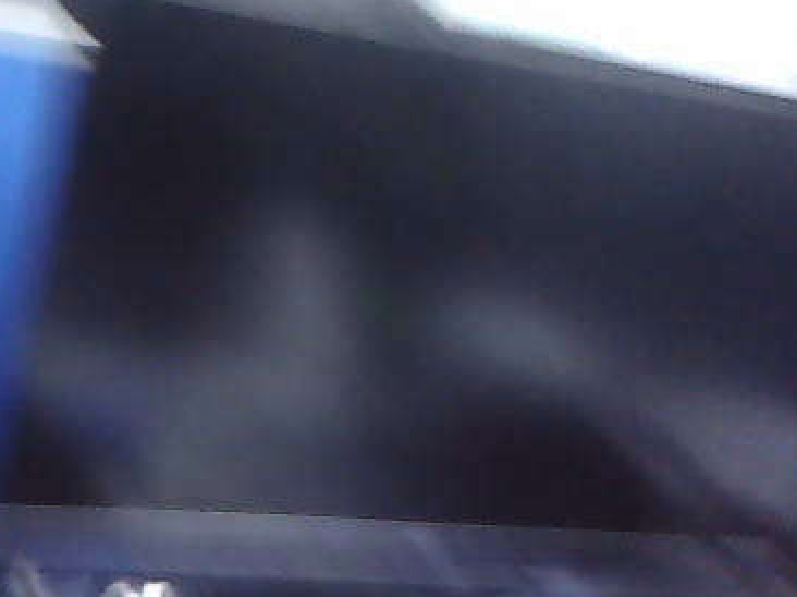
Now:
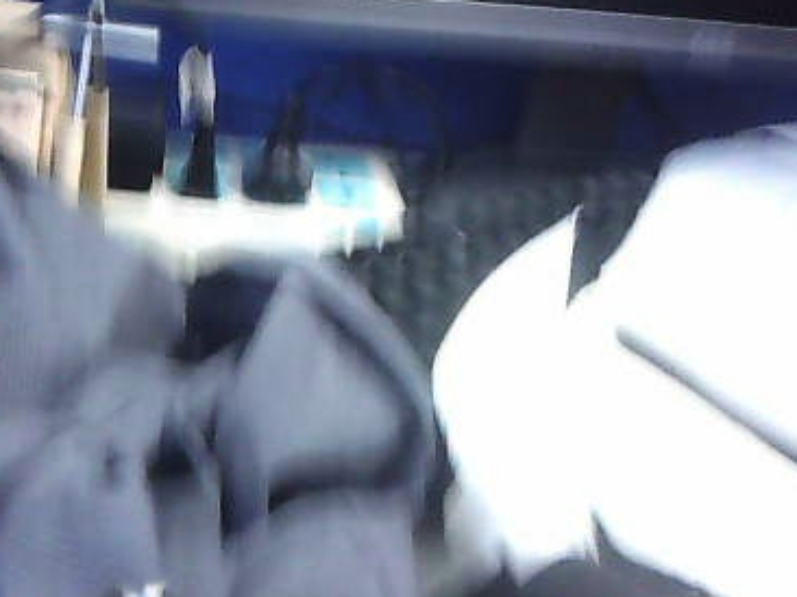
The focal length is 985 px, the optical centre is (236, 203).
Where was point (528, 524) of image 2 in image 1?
out of view
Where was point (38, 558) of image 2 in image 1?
out of view
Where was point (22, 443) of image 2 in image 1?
out of view
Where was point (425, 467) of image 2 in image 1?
out of view
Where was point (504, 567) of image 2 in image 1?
out of view
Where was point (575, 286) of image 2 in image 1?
out of view
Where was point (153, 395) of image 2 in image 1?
out of view
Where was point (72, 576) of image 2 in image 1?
out of view
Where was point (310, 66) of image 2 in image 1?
hidden
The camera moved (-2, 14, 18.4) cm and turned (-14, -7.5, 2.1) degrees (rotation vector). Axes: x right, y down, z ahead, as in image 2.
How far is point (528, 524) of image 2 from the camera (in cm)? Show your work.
Match in image 1: out of view, so can't triangulate
Depth by eye ≈ 30.6 cm
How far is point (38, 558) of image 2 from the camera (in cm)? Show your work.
Match in image 1: out of view, so can't triangulate
Depth by eye ≈ 17.4 cm
